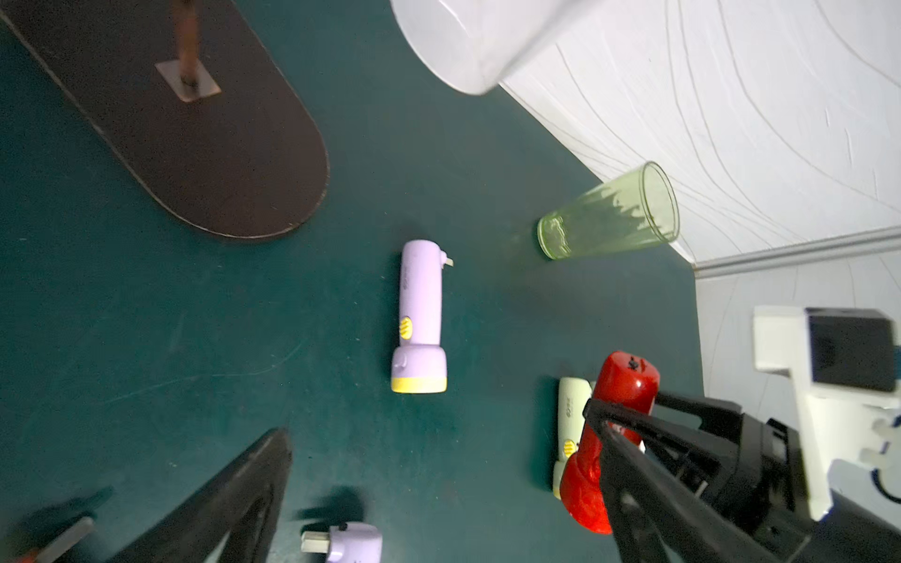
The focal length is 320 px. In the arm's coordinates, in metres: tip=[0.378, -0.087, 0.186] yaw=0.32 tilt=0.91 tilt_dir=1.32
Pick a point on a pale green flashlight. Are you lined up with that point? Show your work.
Pale green flashlight: at (573, 409)
Spot straight below the gripper: (311, 397)
Offset right in the image ≈ 0.282 m
Offset up in the image ≈ -0.026 m
Image right, in the arm's axes = (cos(yaw), sin(yaw)) = (cos(0.32), sin(0.32)) = (0.949, 0.315)
Image up, in the arm's axes = (-sin(yaw), cos(yaw)) = (-0.315, 0.949)
Move = offset right · image right + offset up · image up = 0.282 · (0.949, 0.315) + (-0.026) · (-0.315, 0.949) = (0.276, 0.064) m
Target = tip + move = (0.378, -0.087) + (0.276, 0.064) = (0.654, -0.023) m
Distance to move = √(0.276² + 0.064²) = 0.283 m
Lined up (within 0.02 m)? 0.283 ≥ 0.02, so no
